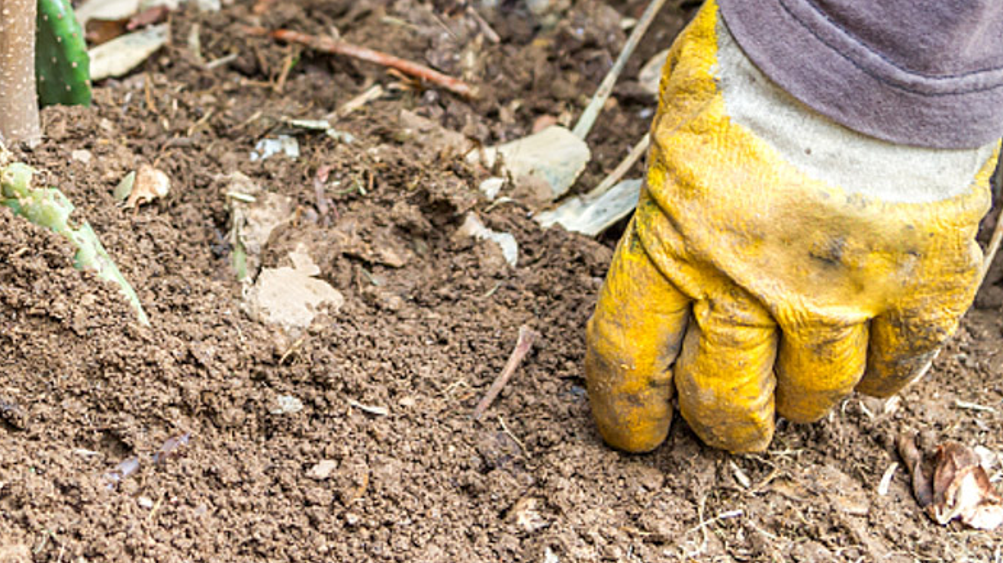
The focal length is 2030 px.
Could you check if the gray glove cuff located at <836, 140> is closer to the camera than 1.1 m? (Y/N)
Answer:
Y.
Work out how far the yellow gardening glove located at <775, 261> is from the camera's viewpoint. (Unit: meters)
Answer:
0.584 m.
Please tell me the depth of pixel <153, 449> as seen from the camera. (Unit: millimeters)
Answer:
597 mm.
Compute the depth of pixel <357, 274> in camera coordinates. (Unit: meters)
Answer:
0.674 m.
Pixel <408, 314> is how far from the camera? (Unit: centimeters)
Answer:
66.2 cm.
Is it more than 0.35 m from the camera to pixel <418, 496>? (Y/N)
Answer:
Y.
